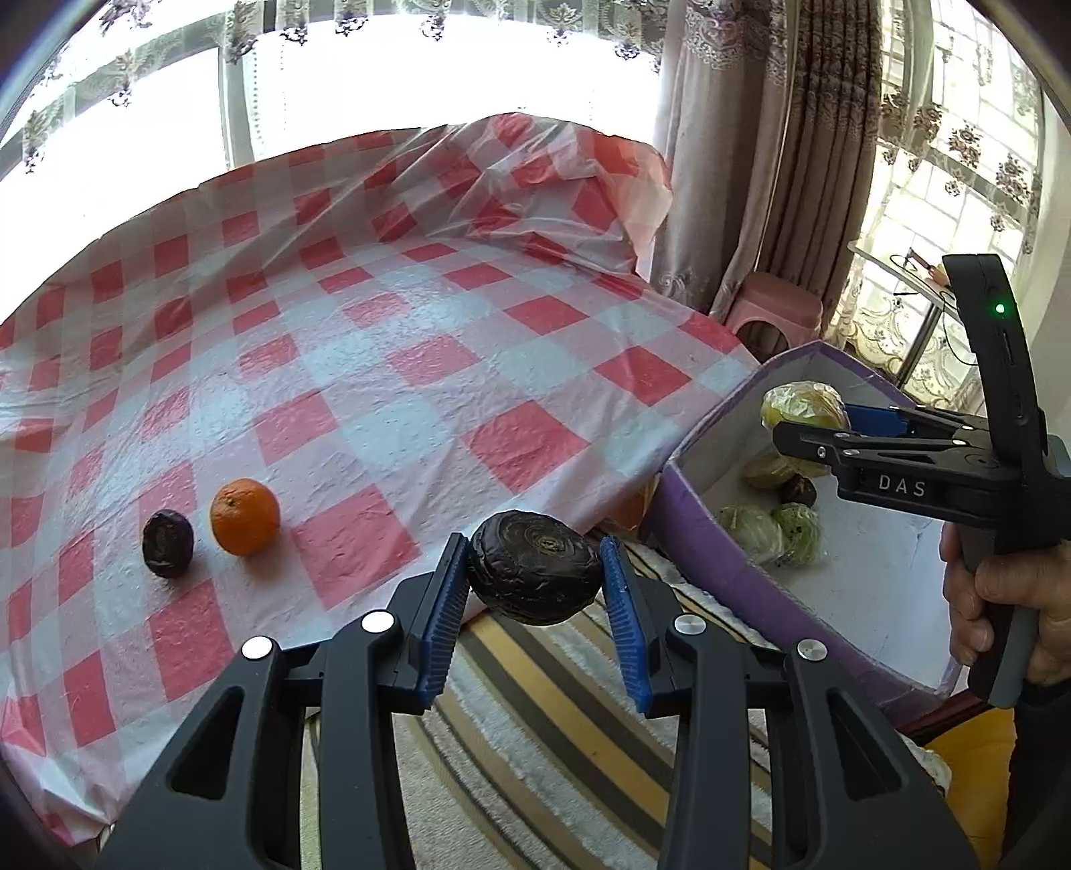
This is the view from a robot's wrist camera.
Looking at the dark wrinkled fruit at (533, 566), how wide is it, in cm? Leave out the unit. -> 3.9
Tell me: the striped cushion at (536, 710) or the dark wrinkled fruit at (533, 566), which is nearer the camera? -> dark wrinkled fruit
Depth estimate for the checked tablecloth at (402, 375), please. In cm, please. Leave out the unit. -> 28.4
